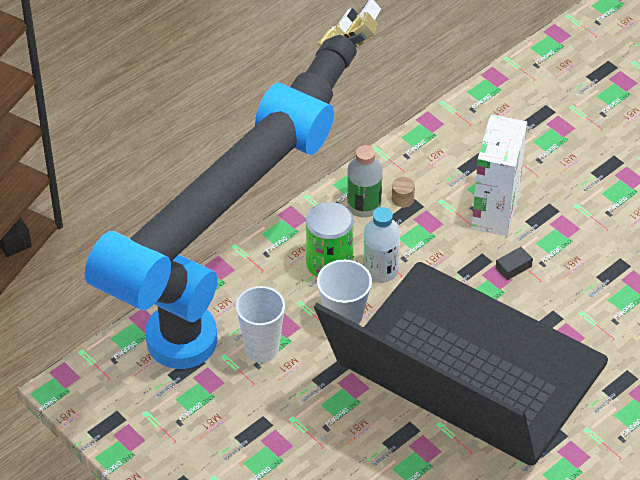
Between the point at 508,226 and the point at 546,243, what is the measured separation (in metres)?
0.068

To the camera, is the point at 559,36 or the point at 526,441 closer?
the point at 526,441

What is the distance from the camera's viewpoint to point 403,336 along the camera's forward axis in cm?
316.2

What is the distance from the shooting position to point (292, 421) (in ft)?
10.097

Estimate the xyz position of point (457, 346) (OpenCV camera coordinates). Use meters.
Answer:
(0.209, 0.162, 3.151)

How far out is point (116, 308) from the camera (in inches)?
171.02

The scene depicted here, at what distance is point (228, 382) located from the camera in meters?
3.123

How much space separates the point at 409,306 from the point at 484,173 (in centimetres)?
23.6

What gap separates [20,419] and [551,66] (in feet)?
4.413

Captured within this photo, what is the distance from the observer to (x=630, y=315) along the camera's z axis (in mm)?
3204

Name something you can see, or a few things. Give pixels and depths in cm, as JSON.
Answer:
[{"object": "box", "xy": [499, 175], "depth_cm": 320.0}, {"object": "laptop", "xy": [473, 354], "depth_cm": 314.1}]

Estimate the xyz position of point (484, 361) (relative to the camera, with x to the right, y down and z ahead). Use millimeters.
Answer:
(248, 184, 3133)

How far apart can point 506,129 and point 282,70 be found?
1622 mm

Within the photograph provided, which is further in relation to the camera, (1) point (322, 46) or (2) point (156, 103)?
(2) point (156, 103)

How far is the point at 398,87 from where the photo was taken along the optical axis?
4751 mm

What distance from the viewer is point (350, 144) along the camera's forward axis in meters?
4.639

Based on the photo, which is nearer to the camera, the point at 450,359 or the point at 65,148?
the point at 450,359

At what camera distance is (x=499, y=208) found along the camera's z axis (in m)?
3.258
